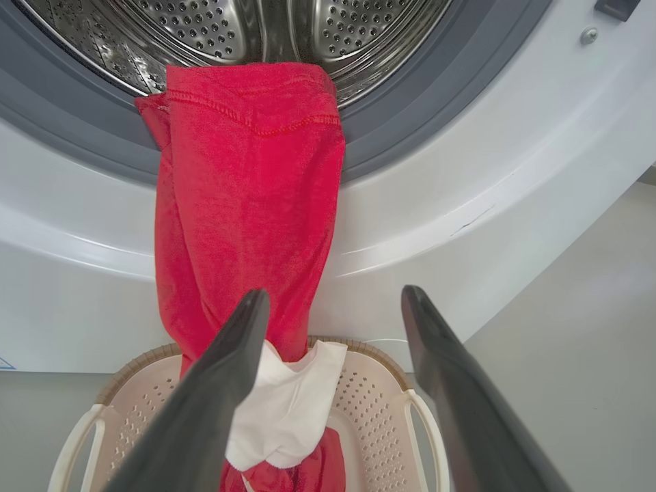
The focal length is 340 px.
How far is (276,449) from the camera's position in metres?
0.24

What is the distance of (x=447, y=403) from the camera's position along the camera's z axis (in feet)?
0.21

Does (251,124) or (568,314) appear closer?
(251,124)

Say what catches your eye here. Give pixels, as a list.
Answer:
- steel drum (216,26)
- grey rubber ring (428,88)

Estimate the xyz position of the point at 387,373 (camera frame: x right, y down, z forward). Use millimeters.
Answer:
(61, 131, 337)

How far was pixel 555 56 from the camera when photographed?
16.4 centimetres

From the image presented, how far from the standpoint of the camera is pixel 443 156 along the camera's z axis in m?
0.21

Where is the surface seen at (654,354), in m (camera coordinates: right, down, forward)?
(0.632, 0.212, 0.586)

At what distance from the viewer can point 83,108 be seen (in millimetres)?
200

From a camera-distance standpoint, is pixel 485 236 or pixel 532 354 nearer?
pixel 485 236

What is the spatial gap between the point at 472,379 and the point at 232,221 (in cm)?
15.5

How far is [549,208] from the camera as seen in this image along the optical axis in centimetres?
22.4

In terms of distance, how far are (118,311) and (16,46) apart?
0.652 ft

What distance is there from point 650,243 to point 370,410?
3.326 feet

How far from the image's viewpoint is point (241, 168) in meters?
0.18

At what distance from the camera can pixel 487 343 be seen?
1.753 ft

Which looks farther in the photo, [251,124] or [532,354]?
[532,354]

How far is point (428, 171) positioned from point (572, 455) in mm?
486
